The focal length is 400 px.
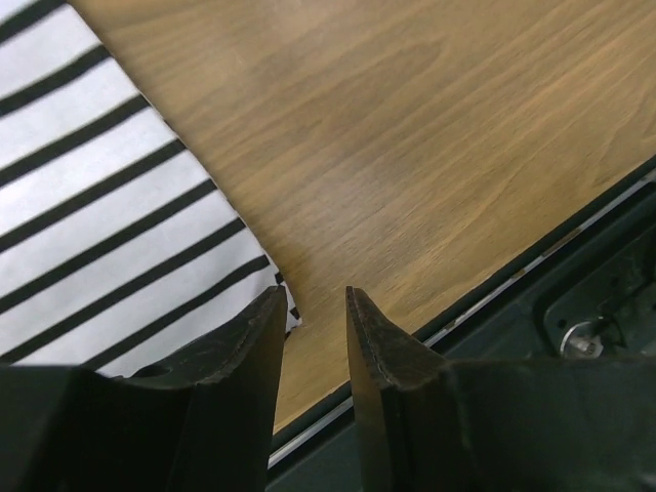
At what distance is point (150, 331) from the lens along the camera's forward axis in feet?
0.543

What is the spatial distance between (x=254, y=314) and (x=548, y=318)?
0.182 meters

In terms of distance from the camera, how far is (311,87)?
164mm

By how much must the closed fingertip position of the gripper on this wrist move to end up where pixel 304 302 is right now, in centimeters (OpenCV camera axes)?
(-0.6, 0.7, 3.4)

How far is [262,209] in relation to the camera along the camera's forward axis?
0.555 feet

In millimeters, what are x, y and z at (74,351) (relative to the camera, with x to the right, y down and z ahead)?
(-102, 40, 158)

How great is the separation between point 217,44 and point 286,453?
187mm

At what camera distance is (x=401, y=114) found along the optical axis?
0.177 metres

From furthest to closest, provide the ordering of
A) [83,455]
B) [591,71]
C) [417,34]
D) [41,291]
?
[591,71] > [417,34] > [41,291] > [83,455]

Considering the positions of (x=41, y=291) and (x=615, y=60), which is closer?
(x=41, y=291)

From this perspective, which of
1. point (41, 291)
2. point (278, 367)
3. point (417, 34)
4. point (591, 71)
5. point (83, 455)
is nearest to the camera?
point (83, 455)

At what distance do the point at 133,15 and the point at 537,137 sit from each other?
0.185 m

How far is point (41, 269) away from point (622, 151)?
0.282 meters

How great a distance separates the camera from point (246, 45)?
15.4 centimetres

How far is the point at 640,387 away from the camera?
0.032 m

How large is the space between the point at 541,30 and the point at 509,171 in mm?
66

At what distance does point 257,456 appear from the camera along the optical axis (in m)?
0.091

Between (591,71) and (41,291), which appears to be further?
(591,71)

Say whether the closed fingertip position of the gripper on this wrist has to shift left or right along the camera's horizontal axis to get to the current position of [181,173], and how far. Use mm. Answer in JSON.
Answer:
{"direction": "left", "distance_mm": 52}

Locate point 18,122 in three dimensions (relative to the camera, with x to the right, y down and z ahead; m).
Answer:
(-0.108, -0.045, 0.138)

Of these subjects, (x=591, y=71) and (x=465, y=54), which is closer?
(x=465, y=54)

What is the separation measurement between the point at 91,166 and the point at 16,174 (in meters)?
0.024

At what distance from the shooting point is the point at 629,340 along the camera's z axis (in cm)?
24.2

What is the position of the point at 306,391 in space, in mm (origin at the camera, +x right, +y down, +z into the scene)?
(-12, 67, 194)

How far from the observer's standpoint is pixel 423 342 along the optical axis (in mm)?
211

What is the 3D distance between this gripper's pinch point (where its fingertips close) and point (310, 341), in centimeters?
4.7

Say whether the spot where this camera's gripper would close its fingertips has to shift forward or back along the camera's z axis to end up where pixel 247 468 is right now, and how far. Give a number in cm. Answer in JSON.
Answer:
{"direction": "back", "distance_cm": 6.9}
